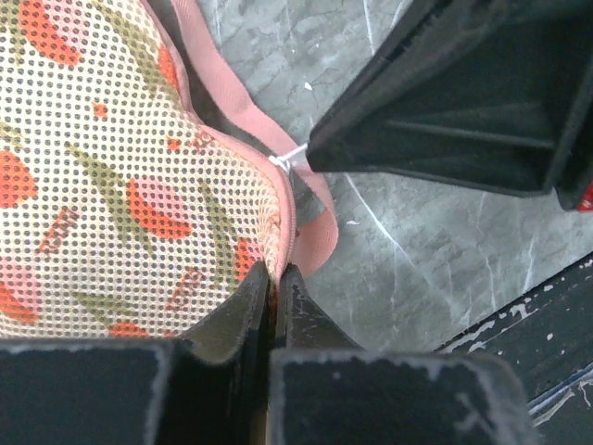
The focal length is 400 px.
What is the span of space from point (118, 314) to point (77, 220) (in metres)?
0.04

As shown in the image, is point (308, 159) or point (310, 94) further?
point (310, 94)

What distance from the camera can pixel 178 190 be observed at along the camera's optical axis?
6.00 inches

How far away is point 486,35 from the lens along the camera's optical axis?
3.44 inches

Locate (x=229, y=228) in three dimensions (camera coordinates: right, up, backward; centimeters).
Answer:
(-2.6, -0.2, -15.3)

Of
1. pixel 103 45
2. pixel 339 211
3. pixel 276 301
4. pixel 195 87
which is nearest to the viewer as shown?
pixel 276 301

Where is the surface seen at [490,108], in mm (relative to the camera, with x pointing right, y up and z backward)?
(56, 33, -115)

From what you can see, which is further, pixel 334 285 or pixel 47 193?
pixel 334 285

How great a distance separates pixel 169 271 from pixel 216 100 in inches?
3.33

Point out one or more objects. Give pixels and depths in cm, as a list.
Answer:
- bench [422,232]: 22.1 cm
- laundry bag [70,176]: 14.8 cm

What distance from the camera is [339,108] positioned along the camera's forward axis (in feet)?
0.44

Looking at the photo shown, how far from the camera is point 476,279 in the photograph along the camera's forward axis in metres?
0.23

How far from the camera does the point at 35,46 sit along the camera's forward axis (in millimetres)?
143

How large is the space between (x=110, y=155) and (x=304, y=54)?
109 mm

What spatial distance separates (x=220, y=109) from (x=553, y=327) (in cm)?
22.7

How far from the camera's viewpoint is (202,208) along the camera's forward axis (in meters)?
0.15

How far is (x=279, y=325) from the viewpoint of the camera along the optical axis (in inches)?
3.57

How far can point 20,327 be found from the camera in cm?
15.6
